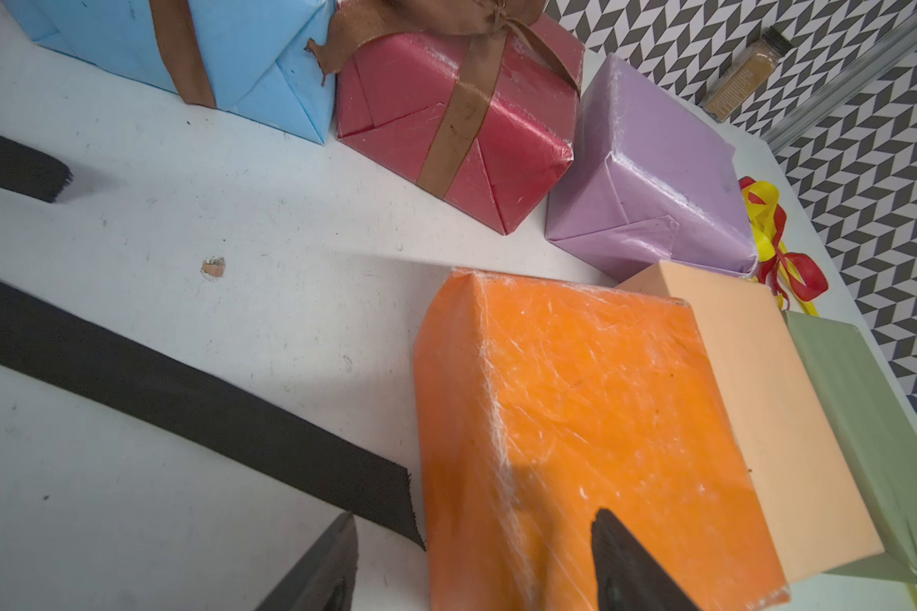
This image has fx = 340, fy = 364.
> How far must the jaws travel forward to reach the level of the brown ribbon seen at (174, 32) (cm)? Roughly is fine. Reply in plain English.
14 cm in the pointing direction.
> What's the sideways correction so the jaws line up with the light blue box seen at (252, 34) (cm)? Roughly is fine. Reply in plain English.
Something like 10 cm to the left.
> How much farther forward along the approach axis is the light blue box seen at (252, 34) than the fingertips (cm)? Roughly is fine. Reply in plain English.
That'd be 14 cm.
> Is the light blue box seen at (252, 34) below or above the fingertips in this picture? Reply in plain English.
In the picture, the light blue box seen at (252, 34) is above the fingertips.
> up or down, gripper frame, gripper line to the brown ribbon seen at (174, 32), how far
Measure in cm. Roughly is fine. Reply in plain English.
13 cm up in the tool frame.
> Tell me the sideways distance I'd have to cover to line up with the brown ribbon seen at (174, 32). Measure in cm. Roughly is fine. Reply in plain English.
Should be 13 cm to the left.
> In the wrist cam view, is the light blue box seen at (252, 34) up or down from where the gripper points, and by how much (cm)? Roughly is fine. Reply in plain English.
13 cm up relative to the gripper axis.
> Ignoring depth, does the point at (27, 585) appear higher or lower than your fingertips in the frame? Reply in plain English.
The point at (27, 585) is lower in the frame.
